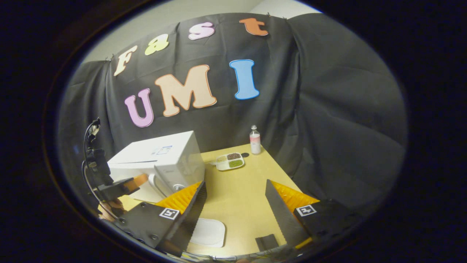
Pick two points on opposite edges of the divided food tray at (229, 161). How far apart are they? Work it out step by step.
Real span ≈ 16.0 cm
Opposite edges: (215, 164), (243, 158)
Span in pixels = √((243 − 215)² + (164 − 158)²) = 29 px
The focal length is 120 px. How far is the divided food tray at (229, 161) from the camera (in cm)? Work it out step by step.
Distance = focal length × real span / span in pixels = 120 × 16.0 / 29 = 66.2 cm
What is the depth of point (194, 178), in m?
0.398
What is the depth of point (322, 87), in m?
0.492
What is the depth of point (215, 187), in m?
0.475
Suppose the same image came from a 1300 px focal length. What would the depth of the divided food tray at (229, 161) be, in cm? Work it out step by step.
Distance = focal length × real span / span in pixels = 1300 × 16.0 / 29 = 717.2 cm
